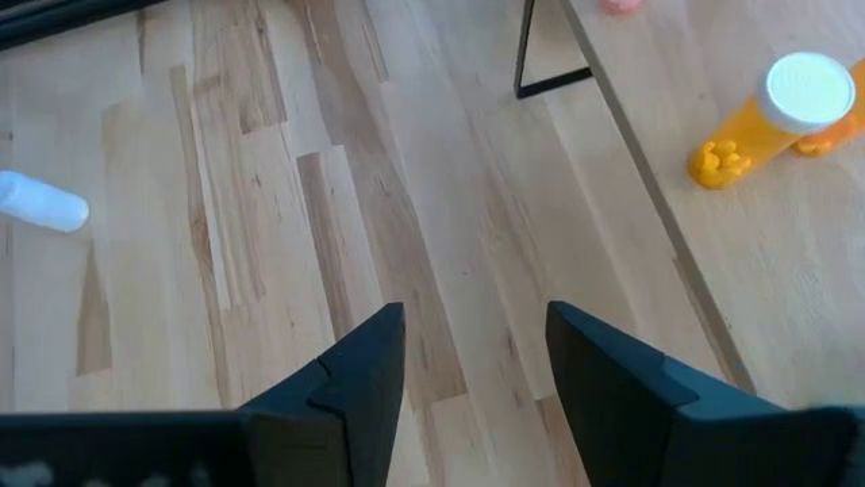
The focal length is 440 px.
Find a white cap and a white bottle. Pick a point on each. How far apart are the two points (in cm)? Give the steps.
White cap: pixel (806, 95), depth ~ 14.0 cm
White bottle: pixel (34, 202), depth ~ 33.5 cm
Offset in the image plane ~ 43.4 cm
Depth offset = 33.5 - 14.0 = 19.5 cm
Total distance = sqrt(offset in the image plane**2 + depth offset**2) = sqrt(43.4**2 + 19.5**2) = 47.6 cm
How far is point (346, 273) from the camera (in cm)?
35.3
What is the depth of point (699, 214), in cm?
19.3
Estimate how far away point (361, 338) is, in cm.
8.3
